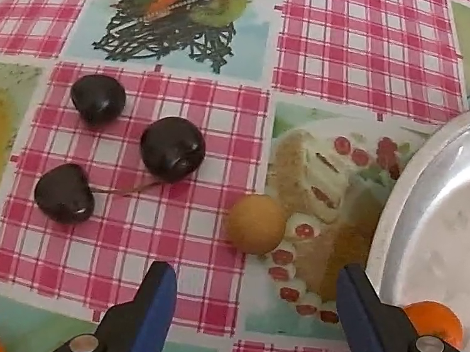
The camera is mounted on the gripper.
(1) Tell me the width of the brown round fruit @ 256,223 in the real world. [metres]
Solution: 0.025 m wide.
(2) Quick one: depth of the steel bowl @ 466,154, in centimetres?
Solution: I'd estimate 18.2 cm.
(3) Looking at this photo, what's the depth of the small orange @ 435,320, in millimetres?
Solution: Roughly 138 mm.
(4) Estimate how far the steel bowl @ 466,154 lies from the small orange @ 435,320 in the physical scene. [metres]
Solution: They're about 0.091 m apart.
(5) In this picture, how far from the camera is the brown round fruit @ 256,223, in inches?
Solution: Somewhere near 6.1 in.
